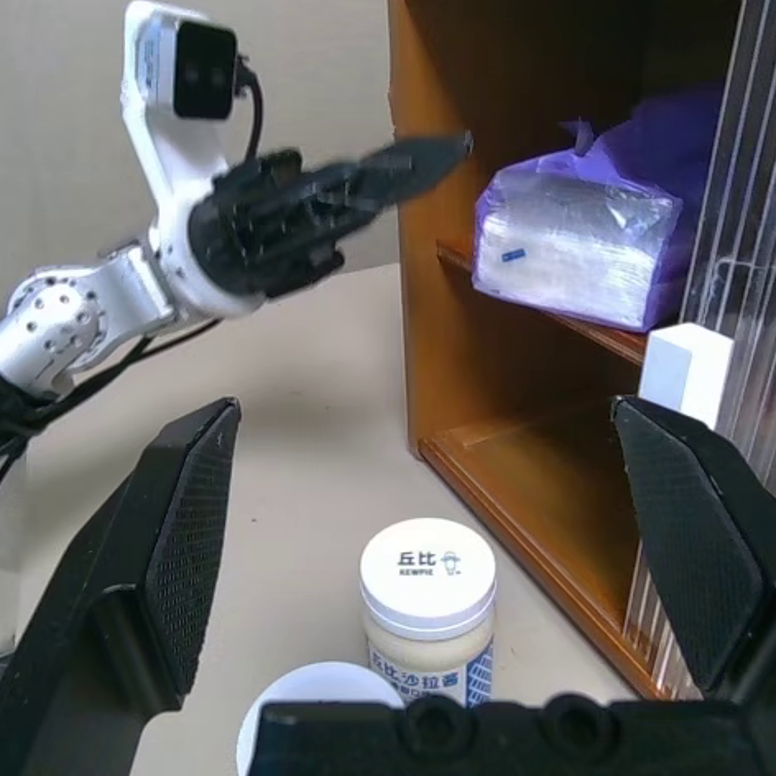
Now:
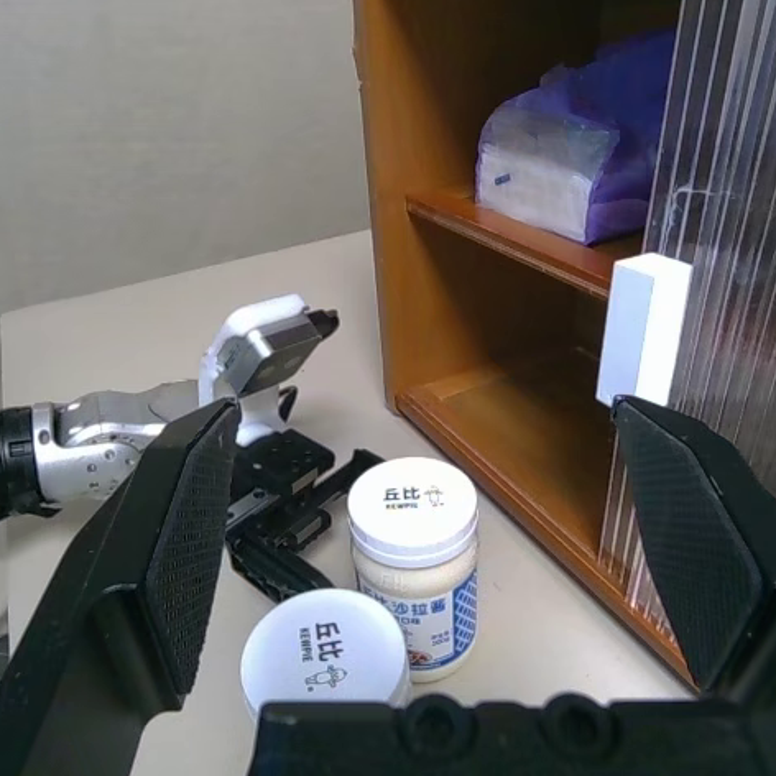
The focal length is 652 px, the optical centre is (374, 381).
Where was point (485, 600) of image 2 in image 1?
[501, 668]
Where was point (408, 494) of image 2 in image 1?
[424, 559]
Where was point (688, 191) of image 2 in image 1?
[730, 262]
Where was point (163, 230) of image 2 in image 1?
hidden
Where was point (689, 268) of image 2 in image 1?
[730, 343]
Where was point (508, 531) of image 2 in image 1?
[529, 593]
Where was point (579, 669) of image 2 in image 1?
hidden
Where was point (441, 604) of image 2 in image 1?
[453, 678]
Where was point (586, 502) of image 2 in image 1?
[612, 568]
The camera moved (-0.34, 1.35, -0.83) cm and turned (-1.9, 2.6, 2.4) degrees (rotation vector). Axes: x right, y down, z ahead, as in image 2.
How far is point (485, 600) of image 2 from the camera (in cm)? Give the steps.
Match in image 1: (501, 668)
Lens distortion: small
Without the rotation = (501, 668) rotated by (1.9, -2.6, -2.4) degrees = (480, 636)
Shift in y = 636 - 600 = 36 px
Pixels from centre = 636 - 381 = 255 px
Depth = (focal length * move down - pixels from centre * move ahead) / shift = (652 * 1.35 - 255 * (-0.83)) / 36 = (880.2 - (-211.65)) / 36 = 1091.85 / 36 = 30.3 cm
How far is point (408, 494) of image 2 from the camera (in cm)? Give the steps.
Match in image 1: (424, 559)
Lens distortion: small
Without the rotation = (424, 559) rotated by (1.9, -2.6, -2.4) degrees = (401, 534)
Shift in y = 534 - 494 = 40 px
Pixels from centre = 534 - 381 = 153 px
Depth = (focal length * move down - pixels from centre * move ahead) / shift = (652 * 1.35 - 153 * (-0.83)) / 40 = (880.2 - (-126.99)) / 40 = 1007.19 / 40 = 25.2 cm
